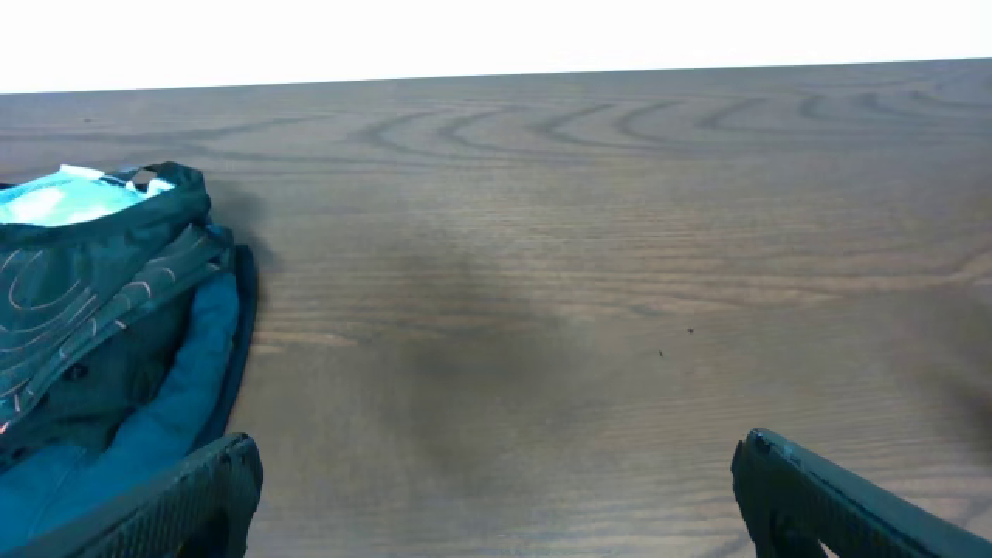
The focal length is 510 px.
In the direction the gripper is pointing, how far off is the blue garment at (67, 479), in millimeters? 140 mm
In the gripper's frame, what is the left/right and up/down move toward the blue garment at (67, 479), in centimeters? left 25.4 cm / down 16.3 cm
